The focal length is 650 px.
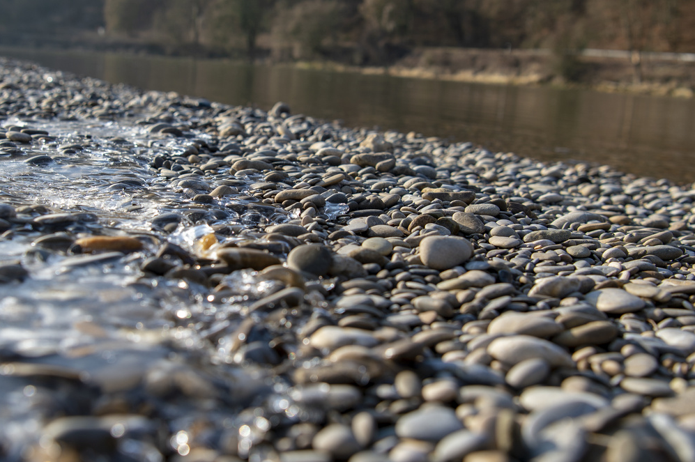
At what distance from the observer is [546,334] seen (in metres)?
2.96

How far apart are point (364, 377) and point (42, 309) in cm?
141

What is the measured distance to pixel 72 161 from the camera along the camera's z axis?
5.86m

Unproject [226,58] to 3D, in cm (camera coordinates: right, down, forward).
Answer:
(-910, -1293, 4786)

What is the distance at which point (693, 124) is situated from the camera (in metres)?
20.6

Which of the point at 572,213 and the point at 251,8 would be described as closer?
the point at 572,213

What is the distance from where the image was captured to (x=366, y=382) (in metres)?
2.49

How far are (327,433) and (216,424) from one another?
37cm

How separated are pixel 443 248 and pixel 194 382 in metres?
1.94

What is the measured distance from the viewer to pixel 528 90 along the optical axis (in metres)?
35.4

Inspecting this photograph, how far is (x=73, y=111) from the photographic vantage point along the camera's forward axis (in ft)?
30.3

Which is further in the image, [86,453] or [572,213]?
[572,213]

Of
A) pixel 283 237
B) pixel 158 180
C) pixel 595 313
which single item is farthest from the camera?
pixel 158 180

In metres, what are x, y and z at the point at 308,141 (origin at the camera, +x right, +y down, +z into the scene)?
(-0.50, -1.14, 8.20)

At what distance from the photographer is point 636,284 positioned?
12.4ft

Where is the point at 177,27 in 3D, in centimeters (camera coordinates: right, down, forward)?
(-1333, -1599, 4951)

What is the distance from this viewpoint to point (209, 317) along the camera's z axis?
288cm

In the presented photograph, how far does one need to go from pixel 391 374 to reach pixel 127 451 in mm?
1046

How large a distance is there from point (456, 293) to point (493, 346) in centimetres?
66

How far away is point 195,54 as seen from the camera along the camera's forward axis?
162 ft

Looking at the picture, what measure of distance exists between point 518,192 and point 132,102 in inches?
287

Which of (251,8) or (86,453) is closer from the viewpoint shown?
(86,453)

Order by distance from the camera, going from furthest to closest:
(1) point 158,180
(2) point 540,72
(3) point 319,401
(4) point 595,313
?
(2) point 540,72 > (1) point 158,180 > (4) point 595,313 > (3) point 319,401
